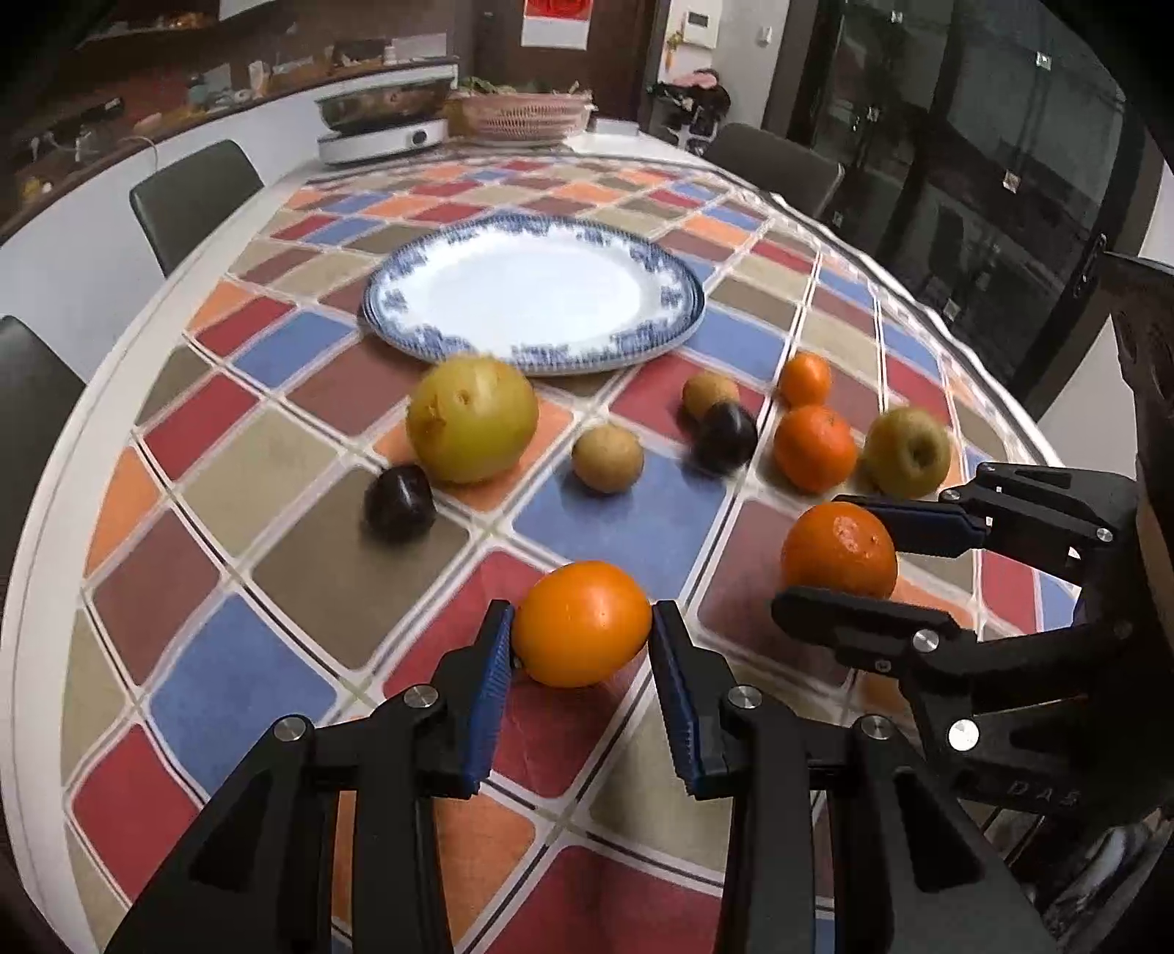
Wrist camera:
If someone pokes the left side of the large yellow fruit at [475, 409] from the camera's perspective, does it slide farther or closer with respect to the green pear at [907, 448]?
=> closer
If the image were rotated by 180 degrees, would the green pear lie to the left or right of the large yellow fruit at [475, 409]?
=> left
